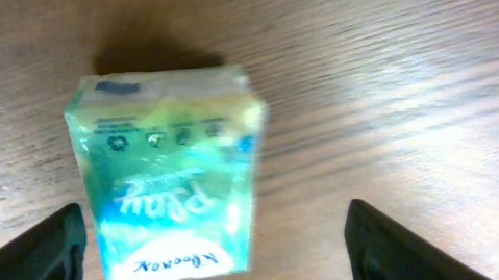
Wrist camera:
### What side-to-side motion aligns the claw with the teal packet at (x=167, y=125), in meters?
0.012 m to the left

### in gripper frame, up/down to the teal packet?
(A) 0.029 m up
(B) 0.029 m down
A

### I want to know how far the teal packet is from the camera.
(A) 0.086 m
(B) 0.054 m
A

